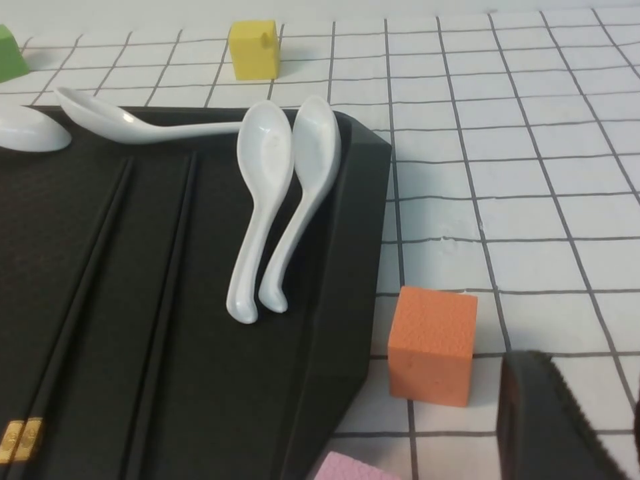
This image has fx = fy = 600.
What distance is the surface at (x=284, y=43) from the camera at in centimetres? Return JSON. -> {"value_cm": 57}
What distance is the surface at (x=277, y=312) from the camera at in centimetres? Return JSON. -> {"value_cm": 30}
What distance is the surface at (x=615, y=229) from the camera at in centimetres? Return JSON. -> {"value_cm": 33}
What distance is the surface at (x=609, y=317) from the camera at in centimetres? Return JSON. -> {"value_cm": 28}
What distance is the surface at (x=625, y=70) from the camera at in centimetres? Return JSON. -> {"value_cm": 46}
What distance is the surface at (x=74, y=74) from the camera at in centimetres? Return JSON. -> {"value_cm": 54}
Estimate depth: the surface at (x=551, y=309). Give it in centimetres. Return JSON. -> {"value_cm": 29}
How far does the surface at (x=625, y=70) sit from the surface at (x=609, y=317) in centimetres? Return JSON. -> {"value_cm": 26}
